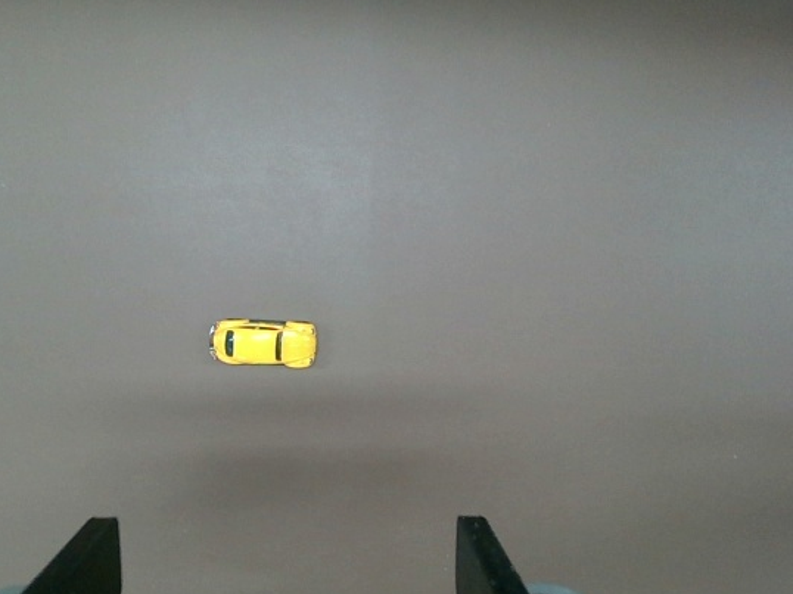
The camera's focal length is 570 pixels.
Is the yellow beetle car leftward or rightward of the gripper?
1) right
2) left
2) left
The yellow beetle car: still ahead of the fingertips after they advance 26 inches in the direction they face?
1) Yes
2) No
2) No
